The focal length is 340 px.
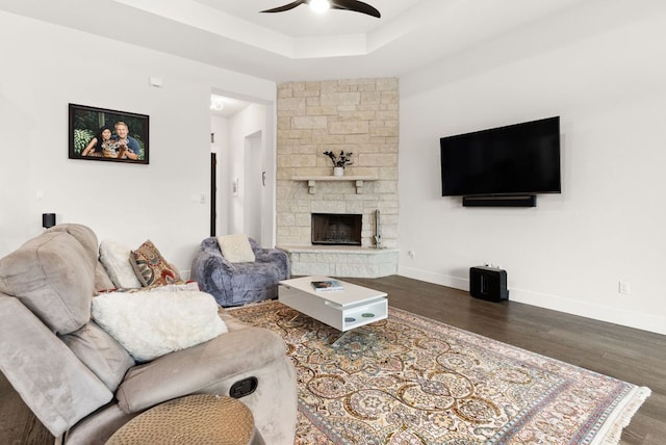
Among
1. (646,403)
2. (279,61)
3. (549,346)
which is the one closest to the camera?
(646,403)

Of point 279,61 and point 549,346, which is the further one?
point 279,61

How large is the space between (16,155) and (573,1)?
575 cm

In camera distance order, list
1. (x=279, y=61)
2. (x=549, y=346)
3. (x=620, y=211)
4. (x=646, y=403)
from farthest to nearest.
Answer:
(x=279, y=61) → (x=620, y=211) → (x=549, y=346) → (x=646, y=403)

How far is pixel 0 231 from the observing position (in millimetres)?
3391

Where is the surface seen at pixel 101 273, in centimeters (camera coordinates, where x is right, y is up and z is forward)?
(-153, -34, 224)

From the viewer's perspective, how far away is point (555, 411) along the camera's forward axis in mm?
1779

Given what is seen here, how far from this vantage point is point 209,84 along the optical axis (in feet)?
15.5

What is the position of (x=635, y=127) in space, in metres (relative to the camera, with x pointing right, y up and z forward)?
(2.67, 0.84, 2.99)

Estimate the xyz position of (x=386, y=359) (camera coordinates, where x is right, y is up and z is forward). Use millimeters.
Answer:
(373, -953, 2357)

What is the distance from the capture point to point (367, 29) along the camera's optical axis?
14.0 feet

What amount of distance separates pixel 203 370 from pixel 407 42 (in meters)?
4.16

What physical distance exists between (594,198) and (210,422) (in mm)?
3744

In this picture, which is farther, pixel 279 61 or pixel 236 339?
pixel 279 61

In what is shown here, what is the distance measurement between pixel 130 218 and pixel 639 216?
5308mm

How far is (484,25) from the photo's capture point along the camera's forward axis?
368cm

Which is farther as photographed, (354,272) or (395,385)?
(354,272)

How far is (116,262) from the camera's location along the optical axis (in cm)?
258

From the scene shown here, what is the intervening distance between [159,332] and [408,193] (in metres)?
4.33

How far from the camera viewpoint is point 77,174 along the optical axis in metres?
3.81

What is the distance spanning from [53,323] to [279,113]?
4.86 metres

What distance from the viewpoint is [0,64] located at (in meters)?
3.37

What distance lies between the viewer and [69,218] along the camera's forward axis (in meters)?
3.77
